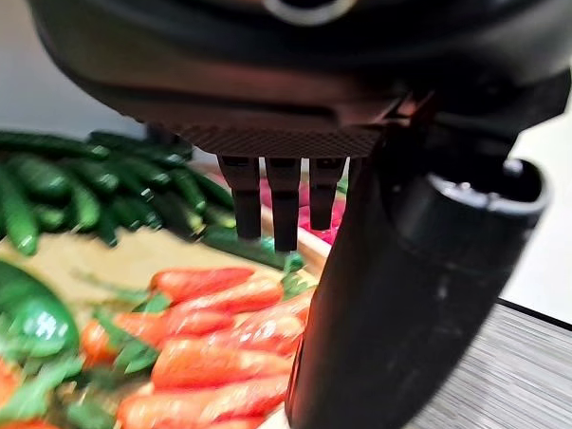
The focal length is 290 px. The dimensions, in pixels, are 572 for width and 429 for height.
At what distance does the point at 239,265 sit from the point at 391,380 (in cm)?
37.1

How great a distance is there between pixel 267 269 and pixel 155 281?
0.506ft

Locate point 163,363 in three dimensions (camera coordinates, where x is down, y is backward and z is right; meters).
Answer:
(0.110, -0.215, -0.089)

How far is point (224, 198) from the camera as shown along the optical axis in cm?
53.6

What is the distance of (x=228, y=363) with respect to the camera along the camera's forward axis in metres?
0.226

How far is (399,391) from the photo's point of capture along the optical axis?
2.42 inches

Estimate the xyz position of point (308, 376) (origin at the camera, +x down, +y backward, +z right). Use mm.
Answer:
(43, -74, 6)

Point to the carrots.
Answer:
[207, 363]

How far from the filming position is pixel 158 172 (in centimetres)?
52.2

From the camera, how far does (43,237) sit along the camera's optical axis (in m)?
0.376

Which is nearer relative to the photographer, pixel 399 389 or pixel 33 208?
pixel 399 389

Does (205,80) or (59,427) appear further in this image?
(59,427)

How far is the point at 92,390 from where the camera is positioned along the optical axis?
0.191m

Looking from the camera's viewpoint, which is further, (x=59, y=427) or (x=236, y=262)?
(x=236, y=262)

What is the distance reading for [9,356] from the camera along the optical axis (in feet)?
0.649

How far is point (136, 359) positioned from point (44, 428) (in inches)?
2.40

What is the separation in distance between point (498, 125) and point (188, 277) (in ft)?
1.052

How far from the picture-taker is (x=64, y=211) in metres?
0.394
